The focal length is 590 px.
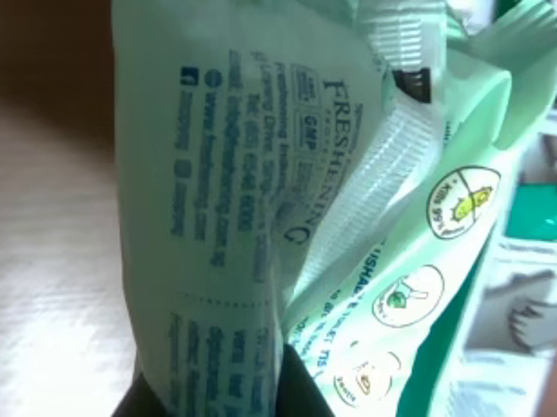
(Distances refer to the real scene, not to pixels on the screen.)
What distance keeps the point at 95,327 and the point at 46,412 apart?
3.4 centimetres

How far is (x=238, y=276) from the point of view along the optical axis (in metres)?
0.072

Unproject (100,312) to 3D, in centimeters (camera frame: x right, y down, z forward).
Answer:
(-5.9, 3.5, 19.3)

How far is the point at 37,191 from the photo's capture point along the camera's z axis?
0.562ft

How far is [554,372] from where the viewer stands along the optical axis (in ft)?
1.001

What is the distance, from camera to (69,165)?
0.173 meters

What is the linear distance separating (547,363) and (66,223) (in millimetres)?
206

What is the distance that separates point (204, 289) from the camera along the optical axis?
72 mm

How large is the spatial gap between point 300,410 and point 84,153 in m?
0.125

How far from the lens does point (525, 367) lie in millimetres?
258

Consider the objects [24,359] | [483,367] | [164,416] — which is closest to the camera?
[164,416]

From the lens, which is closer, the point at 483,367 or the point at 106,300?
the point at 106,300

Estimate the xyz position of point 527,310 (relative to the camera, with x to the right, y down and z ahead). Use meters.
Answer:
(0.098, 0.041, 0.251)

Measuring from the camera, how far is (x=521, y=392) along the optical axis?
0.263 metres

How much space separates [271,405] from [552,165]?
197 mm

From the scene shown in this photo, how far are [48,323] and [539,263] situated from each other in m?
0.189

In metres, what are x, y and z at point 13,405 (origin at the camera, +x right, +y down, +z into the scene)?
(-0.088, 0.065, 0.190)

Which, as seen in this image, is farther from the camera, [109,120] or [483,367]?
[483,367]

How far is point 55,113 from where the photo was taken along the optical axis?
16.6cm

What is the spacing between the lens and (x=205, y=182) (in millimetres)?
72

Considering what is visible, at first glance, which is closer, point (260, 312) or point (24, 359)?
point (260, 312)

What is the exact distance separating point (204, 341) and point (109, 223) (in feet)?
0.398

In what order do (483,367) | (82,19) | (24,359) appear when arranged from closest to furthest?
(82,19)
(24,359)
(483,367)
